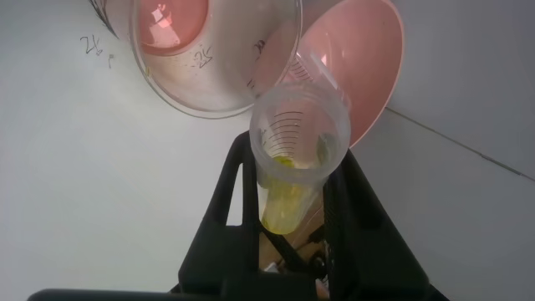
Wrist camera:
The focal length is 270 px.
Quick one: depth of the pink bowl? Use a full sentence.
The z-distance from the camera to the pink bowl is 26.2 cm.
